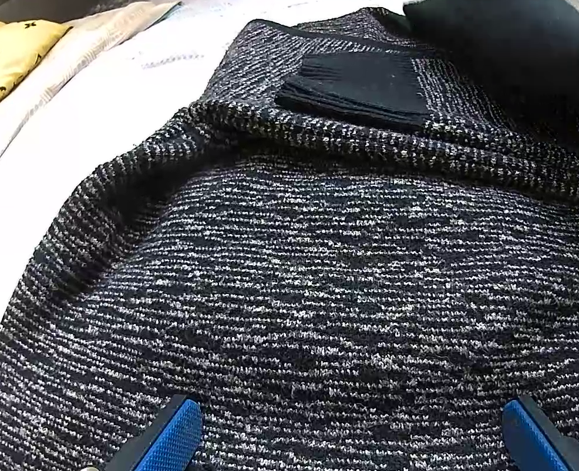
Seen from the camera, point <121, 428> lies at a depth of 10.2 cm.
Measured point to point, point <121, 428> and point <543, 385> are 14.1 cm apart.
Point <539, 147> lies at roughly 13.9 cm from the camera.
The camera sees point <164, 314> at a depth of 12.1 cm.
